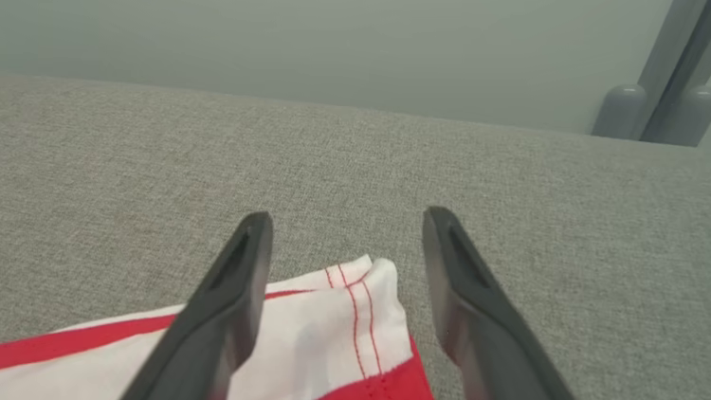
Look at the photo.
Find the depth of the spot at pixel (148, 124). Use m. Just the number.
0.255
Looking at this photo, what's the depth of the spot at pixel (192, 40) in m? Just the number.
0.452
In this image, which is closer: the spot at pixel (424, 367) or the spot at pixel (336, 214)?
spot at pixel (424, 367)
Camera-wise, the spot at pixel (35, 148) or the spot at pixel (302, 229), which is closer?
spot at pixel (302, 229)
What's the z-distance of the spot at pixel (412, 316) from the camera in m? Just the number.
0.165
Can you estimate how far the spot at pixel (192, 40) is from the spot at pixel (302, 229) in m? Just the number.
0.341
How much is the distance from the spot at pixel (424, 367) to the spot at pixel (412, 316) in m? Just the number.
0.018
